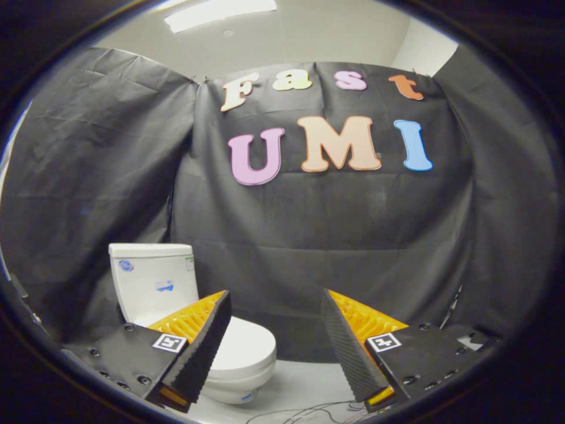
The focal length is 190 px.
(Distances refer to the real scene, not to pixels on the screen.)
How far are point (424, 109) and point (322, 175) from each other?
2.424 ft

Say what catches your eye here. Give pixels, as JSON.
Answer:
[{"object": "floor", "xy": [306, 383]}]

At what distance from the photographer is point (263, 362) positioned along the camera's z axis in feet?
1.09

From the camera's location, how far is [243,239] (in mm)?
862

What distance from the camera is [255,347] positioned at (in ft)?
1.31

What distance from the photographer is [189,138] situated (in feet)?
3.26

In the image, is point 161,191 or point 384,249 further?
point 161,191

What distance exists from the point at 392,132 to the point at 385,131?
0.04 m

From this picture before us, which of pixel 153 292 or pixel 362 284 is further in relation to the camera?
pixel 362 284

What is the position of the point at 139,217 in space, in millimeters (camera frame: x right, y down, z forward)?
(-685, 22, 742)

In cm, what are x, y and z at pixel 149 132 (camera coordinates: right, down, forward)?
(-72.0, -50.6, 78.1)

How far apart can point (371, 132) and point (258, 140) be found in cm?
53.2

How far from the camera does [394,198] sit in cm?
69.4

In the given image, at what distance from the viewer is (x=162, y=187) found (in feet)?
2.86

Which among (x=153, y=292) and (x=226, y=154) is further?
(x=226, y=154)

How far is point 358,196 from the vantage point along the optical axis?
29.01 inches

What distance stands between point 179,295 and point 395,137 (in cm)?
122.5

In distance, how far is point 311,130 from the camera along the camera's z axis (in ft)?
2.60
